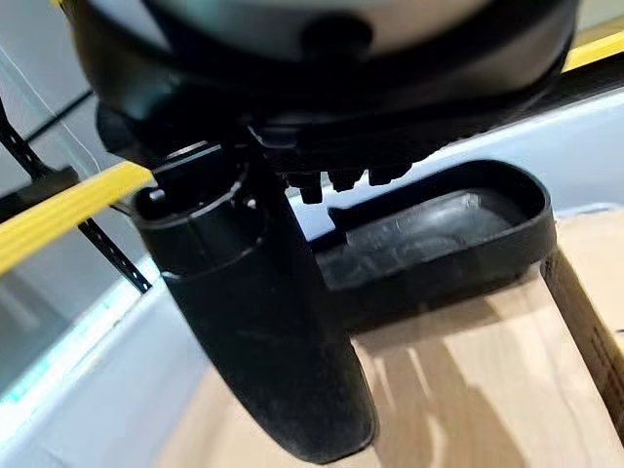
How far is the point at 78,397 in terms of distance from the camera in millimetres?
217

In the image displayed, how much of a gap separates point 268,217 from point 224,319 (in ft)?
0.08

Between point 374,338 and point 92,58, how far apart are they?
0.23 m

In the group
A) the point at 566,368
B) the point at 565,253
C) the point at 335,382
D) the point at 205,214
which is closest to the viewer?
the point at 205,214

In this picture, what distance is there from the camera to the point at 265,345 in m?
0.07

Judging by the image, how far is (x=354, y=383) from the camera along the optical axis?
0.271 ft

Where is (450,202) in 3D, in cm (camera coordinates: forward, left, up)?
(28.3, -13.3, 3.8)

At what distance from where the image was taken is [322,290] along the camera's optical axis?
7.4 centimetres

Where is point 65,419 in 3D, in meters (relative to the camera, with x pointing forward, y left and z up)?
(0.206, 0.175, -0.126)

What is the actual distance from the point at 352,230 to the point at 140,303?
22.7cm

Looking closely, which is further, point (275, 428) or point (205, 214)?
point (275, 428)

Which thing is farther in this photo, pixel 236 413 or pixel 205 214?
pixel 236 413

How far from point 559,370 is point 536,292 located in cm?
6.1

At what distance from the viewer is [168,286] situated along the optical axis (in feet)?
0.20

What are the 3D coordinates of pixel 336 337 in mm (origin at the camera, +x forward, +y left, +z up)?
(76, -6, -25)

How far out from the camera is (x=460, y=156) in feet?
0.89

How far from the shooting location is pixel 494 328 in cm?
19.5

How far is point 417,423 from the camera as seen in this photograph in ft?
0.54

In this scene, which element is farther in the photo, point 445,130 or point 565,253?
point 565,253

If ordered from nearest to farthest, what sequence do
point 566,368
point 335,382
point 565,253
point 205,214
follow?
1. point 205,214
2. point 335,382
3. point 566,368
4. point 565,253

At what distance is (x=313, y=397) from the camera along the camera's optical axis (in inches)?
2.92

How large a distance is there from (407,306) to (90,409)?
0.810 ft
